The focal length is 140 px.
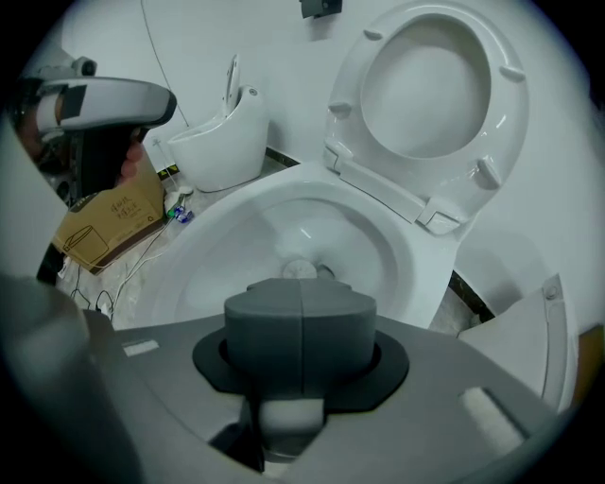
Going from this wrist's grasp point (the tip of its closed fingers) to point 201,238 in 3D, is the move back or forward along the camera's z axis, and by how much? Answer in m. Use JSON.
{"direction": "forward", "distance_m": 0.073}

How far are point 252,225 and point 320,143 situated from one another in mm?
753

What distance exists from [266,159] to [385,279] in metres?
1.281

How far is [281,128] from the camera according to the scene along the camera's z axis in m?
0.899

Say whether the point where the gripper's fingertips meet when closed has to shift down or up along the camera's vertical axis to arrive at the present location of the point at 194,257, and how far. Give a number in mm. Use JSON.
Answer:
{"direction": "up", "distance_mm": 24}

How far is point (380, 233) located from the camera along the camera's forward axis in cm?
25.9

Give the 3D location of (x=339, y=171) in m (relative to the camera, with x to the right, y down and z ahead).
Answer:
(0.080, -0.141, 0.286)

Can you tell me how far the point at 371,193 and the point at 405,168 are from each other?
0.253 feet

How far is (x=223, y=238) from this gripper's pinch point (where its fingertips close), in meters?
0.166

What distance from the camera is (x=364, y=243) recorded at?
334mm

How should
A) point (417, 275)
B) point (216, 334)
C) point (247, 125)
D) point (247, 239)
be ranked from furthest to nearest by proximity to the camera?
point (247, 125)
point (247, 239)
point (417, 275)
point (216, 334)

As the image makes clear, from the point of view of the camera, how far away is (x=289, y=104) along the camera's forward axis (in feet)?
2.363

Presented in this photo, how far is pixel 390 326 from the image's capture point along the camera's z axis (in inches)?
2.70

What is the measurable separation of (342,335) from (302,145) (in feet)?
3.390

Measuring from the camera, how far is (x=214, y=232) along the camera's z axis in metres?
0.195

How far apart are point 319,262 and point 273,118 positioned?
1117 millimetres

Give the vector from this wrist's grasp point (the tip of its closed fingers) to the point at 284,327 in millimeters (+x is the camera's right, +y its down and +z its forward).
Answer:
(-1, -16, -55)

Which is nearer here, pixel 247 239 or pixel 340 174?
pixel 247 239

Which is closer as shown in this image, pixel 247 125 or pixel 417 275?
pixel 417 275

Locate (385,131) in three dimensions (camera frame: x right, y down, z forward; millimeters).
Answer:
(170, -216, 229)

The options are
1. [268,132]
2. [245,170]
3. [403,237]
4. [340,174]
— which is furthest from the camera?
[268,132]

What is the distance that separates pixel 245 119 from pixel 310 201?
732mm

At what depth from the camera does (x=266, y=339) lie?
5.2 centimetres

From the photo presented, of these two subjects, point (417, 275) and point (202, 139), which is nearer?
point (417, 275)

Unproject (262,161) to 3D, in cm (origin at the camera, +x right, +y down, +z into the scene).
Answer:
(-28.2, -53.1, 91.3)

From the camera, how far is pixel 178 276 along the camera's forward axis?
0.491 feet

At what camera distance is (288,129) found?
86.1cm
